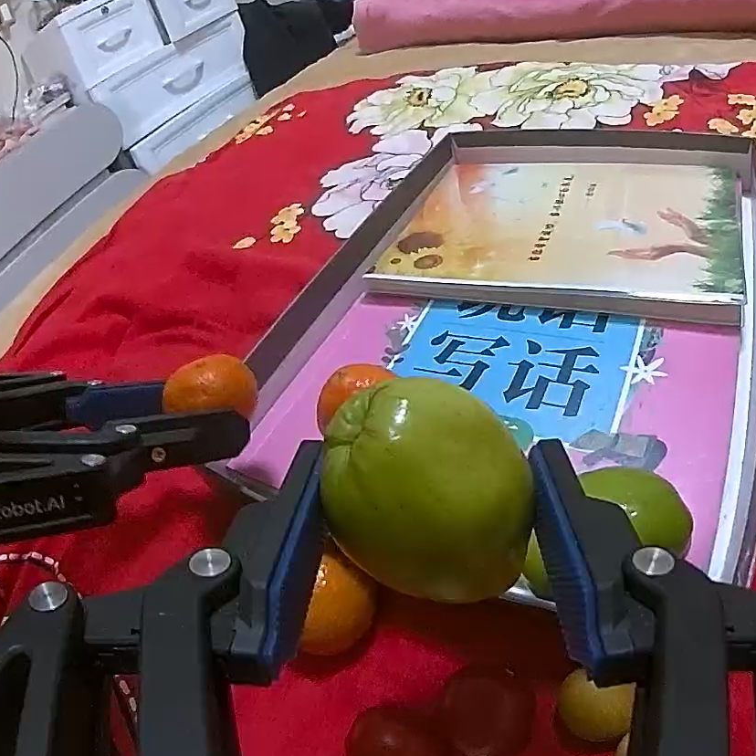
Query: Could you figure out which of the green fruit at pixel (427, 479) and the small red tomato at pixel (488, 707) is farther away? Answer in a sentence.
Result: The small red tomato is deeper.
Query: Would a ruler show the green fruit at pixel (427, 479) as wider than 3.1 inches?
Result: no
